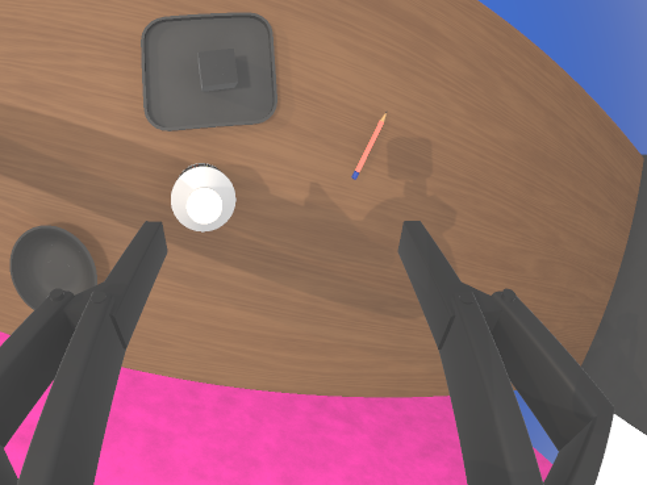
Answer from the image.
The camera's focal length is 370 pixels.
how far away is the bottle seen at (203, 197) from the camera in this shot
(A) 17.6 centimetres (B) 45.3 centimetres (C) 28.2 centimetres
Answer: C
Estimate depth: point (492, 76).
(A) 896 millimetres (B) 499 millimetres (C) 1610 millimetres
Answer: B
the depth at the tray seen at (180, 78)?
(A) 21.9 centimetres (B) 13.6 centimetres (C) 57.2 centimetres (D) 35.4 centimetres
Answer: D
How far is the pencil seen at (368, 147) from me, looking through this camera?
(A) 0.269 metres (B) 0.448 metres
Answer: B
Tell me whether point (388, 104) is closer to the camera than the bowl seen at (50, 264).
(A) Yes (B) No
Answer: B
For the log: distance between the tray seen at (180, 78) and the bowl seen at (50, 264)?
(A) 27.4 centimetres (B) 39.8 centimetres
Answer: A
